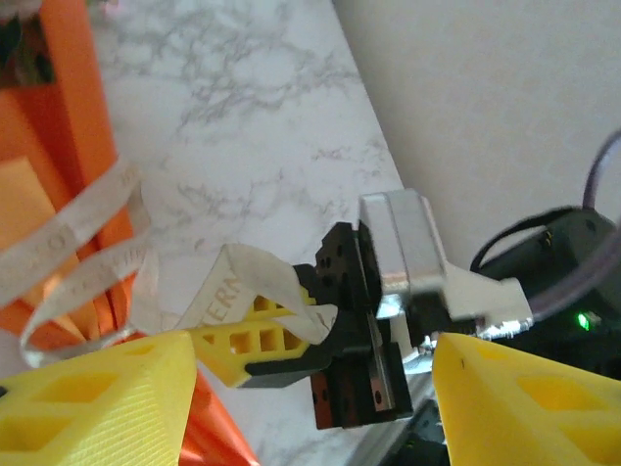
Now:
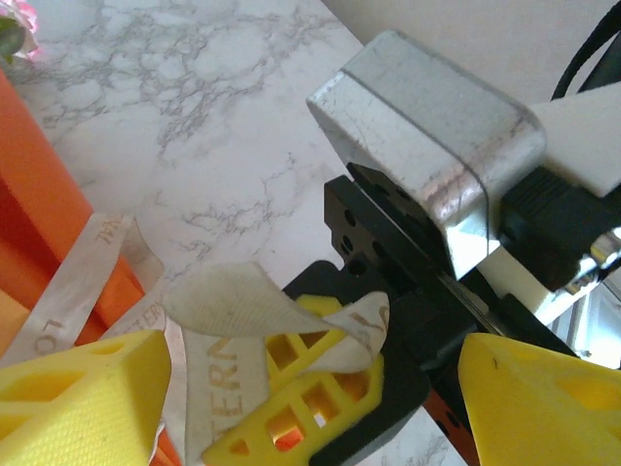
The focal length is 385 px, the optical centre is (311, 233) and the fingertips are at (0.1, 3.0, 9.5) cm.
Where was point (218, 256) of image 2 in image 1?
[195, 228]
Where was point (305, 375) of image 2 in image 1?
[268, 321]
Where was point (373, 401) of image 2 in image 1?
[296, 354]
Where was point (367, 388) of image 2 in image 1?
[297, 346]
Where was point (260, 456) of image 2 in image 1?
[218, 348]
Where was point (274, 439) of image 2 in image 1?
[232, 344]
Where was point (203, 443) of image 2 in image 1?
[190, 324]
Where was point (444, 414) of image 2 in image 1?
[321, 391]
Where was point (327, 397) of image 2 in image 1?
[272, 339]
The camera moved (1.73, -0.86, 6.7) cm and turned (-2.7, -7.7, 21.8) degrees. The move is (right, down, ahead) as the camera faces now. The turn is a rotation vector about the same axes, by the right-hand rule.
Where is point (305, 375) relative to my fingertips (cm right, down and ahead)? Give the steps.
Match in image 1: (268, 321)
Lens distortion: small
With the camera's turn undone = (268, 321) rotated by (2.7, 7.7, -21.8) degrees = (351, 302)
Disparity in y = 302 − 375 = -73 px
Pixels from centre = 302 − 233 = 69 px
Depth = (focal length × move down − pixels from centre × move ahead) / disparity = (385 × (-0.86) − 69 × 6.7) / (-73) = (-331.1 − 462.3) / (-73) = -793.4 / (-73) = 10.9 cm
Right of the camera = (x − centre x) × depth / focal length = (305 − 311) × 10.9 / 385 = -0.2 cm
Down from the camera = (y − centre y) × depth / focal length = (375 − 233) × 10.9 / 385 = 4.0 cm
Offset = (right, down, depth) − fingertips = (-0.2, 4.0, 10.9) − (0.1, 3.0, 9.5) = (-0.3, 1.0, 1.4) cm
Would the fingertips close on that exact spot? maybe
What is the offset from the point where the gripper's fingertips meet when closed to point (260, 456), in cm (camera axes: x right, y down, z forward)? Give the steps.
Match in image 1: (218, 348)
Lens distortion: small
With the camera's turn undone = (218, 348) rotated by (2.7, 7.7, -21.8) degrees = (315, 343)
Disparity in y = 343 − 456 = -113 px
Pixels from centre = 343 − 233 = 110 px
Depth = (focal length × move down − pixels from centre × move ahead) / disparity = (385 × (-0.86) − 110 × 6.7) / (-113) = (-331.1 − 737) / (-113) = -1068.1 / (-113) = 9.5 cm
Right of the camera = (x − centre x) × depth / focal length = (260 − 311) × 9.5 / 385 = -1.3 cm
Down from the camera = (y − centre y) × depth / focal length = (456 − 233) × 9.5 / 385 = 5.5 cm
Offset = (right, down, depth) − fingertips = (-1.3, 5.5, 9.5) − (0.1, 3.0, 9.5) = (-1.4, 2.5, 0.0) cm
Would the fingertips close on that exact spot? no
